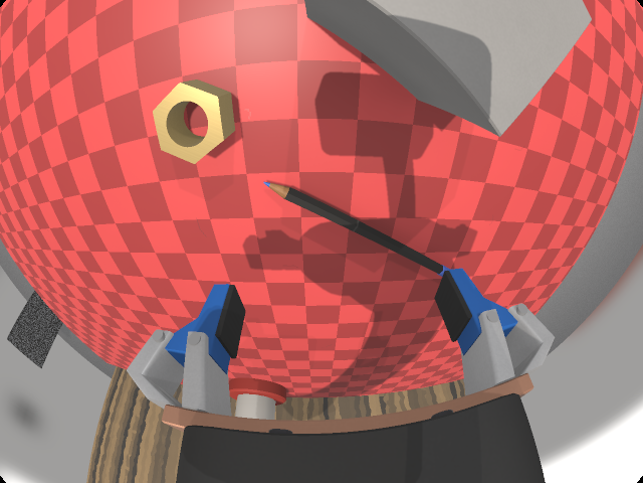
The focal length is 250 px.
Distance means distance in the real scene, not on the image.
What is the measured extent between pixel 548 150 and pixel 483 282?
120mm

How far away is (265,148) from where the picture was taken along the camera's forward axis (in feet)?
0.361

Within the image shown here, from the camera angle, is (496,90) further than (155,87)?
No

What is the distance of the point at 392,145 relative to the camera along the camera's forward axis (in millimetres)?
110

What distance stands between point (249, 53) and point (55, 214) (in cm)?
20.8

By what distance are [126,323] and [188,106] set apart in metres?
0.267

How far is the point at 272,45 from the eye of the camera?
8.0 cm

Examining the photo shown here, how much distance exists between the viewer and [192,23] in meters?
0.068

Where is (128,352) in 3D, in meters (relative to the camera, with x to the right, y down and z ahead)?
(-0.310, 0.178, 0.282)

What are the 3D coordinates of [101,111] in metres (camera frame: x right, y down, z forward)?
(-0.122, -0.072, 0.085)

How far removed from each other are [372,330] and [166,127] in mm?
217

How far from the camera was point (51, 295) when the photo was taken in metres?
0.200

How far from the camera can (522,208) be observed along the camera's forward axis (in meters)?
0.132

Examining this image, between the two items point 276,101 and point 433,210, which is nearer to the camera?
point 276,101

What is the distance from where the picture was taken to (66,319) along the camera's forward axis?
24.1 centimetres

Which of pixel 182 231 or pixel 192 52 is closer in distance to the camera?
pixel 192 52

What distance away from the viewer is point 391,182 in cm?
12.3
